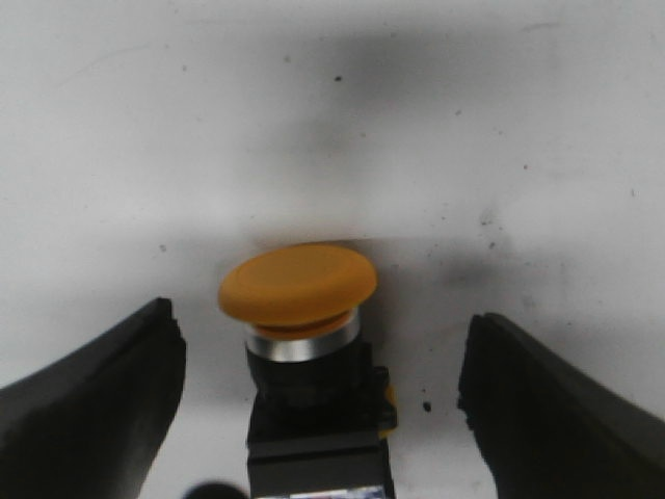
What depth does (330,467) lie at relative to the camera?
113mm

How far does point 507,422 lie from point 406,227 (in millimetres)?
58

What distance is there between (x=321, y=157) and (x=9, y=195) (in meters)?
0.081

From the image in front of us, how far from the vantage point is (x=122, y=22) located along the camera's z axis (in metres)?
0.125

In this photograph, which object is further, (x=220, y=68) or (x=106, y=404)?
(x=220, y=68)

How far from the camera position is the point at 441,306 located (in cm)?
13.8

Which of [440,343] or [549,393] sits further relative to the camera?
[440,343]

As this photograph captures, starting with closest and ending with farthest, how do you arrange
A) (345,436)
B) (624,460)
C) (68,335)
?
(624,460) → (345,436) → (68,335)

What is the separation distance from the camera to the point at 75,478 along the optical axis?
0.072 m

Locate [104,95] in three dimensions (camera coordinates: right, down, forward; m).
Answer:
(-0.057, -0.033, 0.128)

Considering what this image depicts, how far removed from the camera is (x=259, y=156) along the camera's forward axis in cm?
13.0

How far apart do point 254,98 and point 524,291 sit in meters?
0.087

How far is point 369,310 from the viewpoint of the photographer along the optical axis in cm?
13.8

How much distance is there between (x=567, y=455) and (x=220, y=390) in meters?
0.095

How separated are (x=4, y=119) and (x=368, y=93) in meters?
0.091

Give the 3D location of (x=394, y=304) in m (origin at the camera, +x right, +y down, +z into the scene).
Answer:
(0.016, 0.021, 0.137)

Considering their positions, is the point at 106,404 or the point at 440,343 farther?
the point at 440,343

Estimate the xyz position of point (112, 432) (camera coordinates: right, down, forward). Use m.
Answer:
(-0.035, 0.032, 0.081)

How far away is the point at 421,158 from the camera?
0.131 metres

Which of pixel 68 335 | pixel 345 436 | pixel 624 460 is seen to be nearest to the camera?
pixel 624 460

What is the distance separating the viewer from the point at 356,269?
0.394 feet

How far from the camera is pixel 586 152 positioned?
130mm

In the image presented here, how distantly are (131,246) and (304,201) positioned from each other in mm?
47
